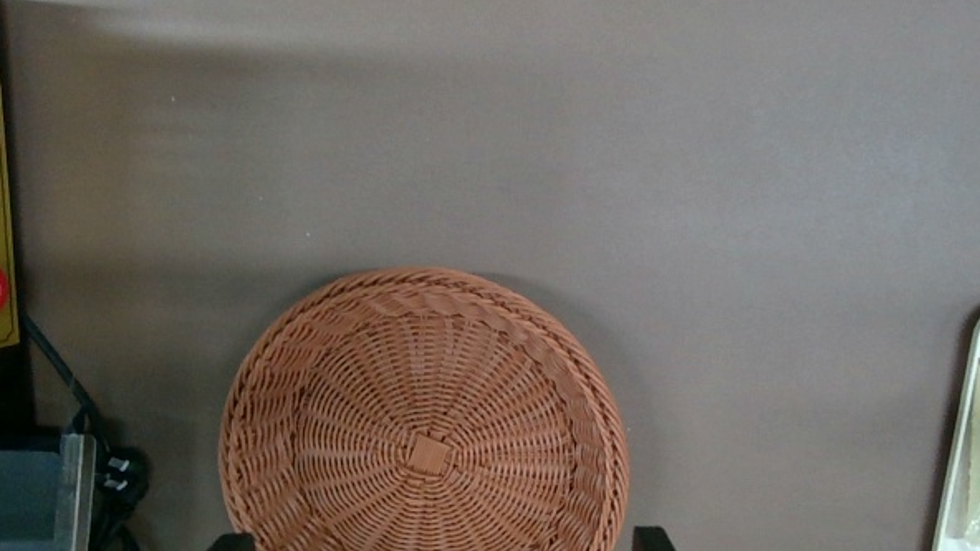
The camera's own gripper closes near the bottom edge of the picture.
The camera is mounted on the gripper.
Prompt: whats the distance gripper tips -> the round basket at (x=426, y=459)
Reply in plain English.
Response: Distance from the fingertips to the round basket at (x=426, y=459): 342 millimeters.

